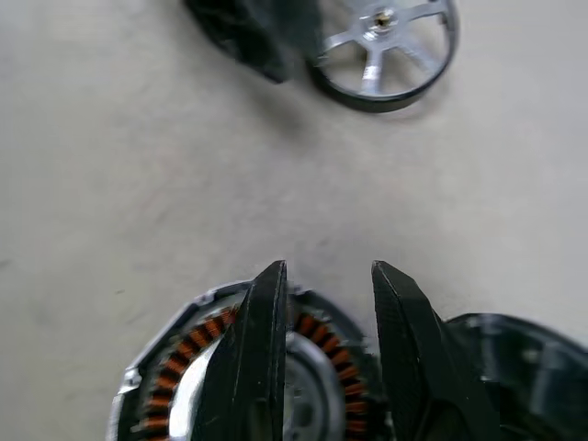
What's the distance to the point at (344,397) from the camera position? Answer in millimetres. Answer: 117 millimetres
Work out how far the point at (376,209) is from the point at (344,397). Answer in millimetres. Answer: 89 millimetres
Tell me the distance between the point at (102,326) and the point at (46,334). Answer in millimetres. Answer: 18 millimetres
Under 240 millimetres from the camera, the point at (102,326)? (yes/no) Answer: yes
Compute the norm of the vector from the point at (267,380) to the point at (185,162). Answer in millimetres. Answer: 119 millimetres
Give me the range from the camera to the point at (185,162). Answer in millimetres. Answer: 160 millimetres
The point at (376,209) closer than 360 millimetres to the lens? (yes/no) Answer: yes
